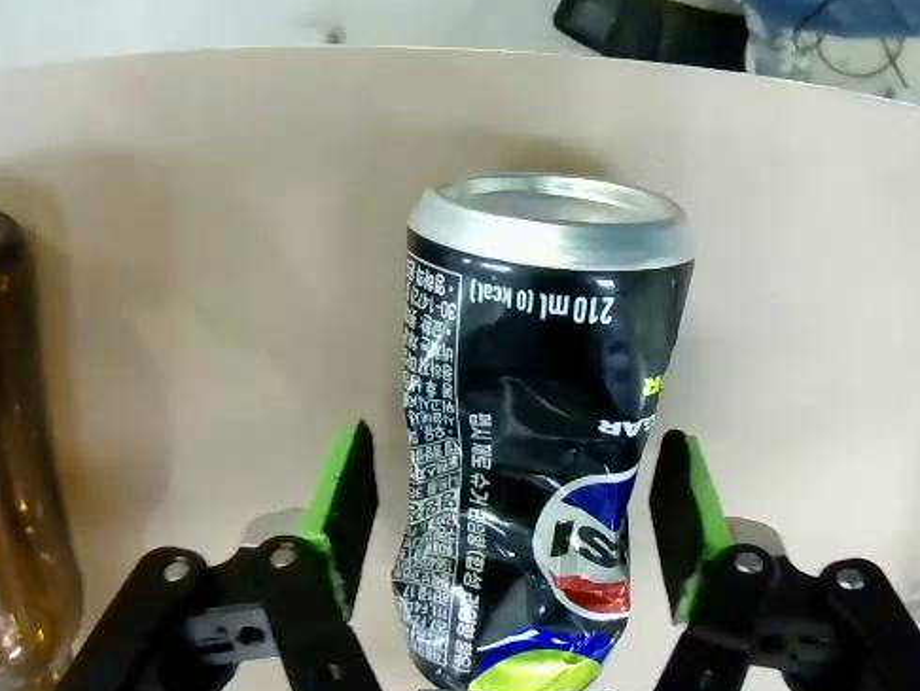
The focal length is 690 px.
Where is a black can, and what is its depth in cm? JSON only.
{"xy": [546, 279], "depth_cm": 10.1}
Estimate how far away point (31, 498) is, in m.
0.138
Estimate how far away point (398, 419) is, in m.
0.165
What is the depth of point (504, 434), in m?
0.113
